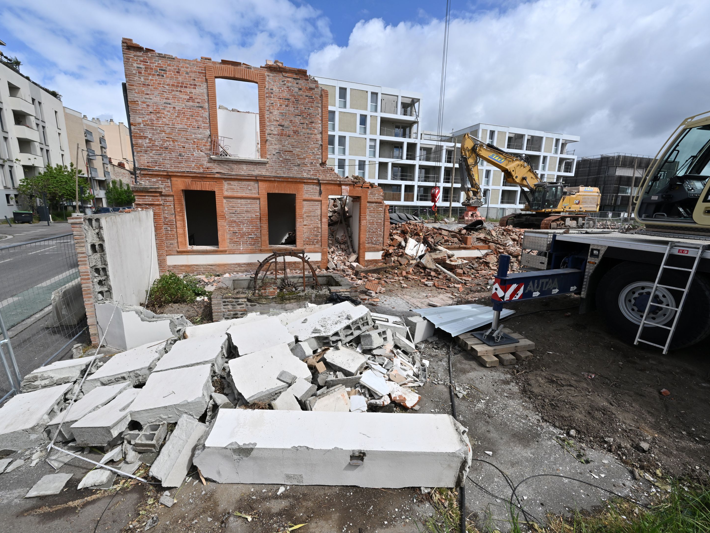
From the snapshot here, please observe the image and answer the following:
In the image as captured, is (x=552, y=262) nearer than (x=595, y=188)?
Yes

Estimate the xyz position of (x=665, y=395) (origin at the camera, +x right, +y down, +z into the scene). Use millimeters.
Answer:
(4015, 1673, 4144)

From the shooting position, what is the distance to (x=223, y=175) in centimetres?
987

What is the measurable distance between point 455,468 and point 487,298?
6.19 m

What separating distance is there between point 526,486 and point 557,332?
383cm

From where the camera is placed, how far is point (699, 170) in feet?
16.4

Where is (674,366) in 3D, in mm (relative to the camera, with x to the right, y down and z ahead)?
(4725, 1479, 4725)

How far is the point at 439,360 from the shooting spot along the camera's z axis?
17.0 feet

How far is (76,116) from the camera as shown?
46666mm

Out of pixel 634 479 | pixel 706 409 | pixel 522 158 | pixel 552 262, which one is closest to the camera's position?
pixel 634 479

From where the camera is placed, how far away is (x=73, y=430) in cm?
317

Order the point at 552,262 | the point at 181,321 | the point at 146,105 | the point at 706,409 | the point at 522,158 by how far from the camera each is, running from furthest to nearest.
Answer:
the point at 522,158
the point at 146,105
the point at 552,262
the point at 181,321
the point at 706,409

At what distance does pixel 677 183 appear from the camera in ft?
17.3

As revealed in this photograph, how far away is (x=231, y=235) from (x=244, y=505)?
345 inches

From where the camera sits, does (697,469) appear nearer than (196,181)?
Yes

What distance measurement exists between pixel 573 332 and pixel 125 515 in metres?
6.78

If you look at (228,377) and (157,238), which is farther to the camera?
(157,238)

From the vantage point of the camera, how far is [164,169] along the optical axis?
31.0 feet

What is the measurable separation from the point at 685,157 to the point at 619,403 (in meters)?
4.18

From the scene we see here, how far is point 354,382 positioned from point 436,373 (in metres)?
1.41

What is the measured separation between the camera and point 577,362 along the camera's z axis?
4968 millimetres

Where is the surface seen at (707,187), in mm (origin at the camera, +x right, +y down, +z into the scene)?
(5299, -1188, 4808)

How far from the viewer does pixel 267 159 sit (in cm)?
1021
